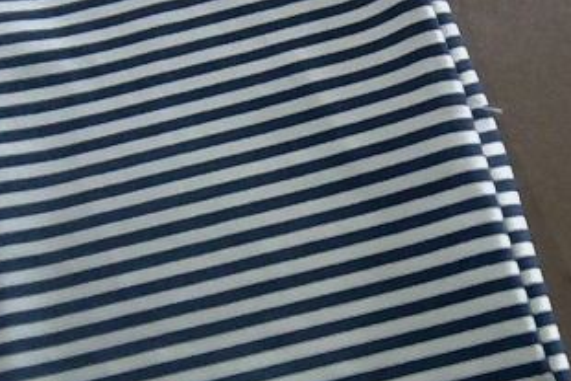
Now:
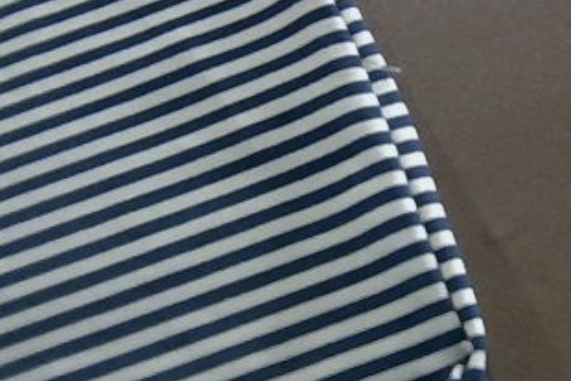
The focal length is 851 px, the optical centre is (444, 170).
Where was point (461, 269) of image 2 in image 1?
[547, 306]
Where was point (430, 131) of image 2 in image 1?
[522, 170]
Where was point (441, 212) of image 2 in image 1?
[531, 250]
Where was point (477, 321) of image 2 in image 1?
[562, 356]
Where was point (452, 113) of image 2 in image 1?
[544, 155]
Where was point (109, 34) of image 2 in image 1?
[230, 46]
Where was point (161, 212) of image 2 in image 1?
[268, 220]
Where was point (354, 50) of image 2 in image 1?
[460, 88]
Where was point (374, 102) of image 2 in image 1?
[476, 139]
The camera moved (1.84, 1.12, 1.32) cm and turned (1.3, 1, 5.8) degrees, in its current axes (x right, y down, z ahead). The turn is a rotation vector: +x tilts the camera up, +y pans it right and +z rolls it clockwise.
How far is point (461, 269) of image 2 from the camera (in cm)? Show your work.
Same point in image 1: (547, 306)
Lens distortion: small
Without the rotation = (547, 306) rotated by (-1.3, -1, -5.8) degrees = (547, 315)
Disparity in x = 547 - 461 = 86 px
Pixels from centre = 547 - 444 = 103 px
Depth = (focal length · move right - pixels from centre · move ahead) / disparity = (851 · 1.84 - 103 · 1.32) / 86 = (1565.84 - 135.96) / 86 = 1429.88 / 86 = 16.6 cm
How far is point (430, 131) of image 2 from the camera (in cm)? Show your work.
Same point in image 1: (522, 170)
Lens distortion: small
Without the rotation = (522, 170) rotated by (-1.3, -1, -5.8) degrees = (508, 182)
Disparity in x = 508 - 430 = 78 px
Pixels from centre = 508 - 444 = 64 px
Depth = (focal length · move right - pixels from centre · move ahead) / disparity = (851 · 1.84 - 64 · 1.32) / 78 = (1565.84 - 84.48) / 78 = 1481.36 / 78 = 19.0 cm
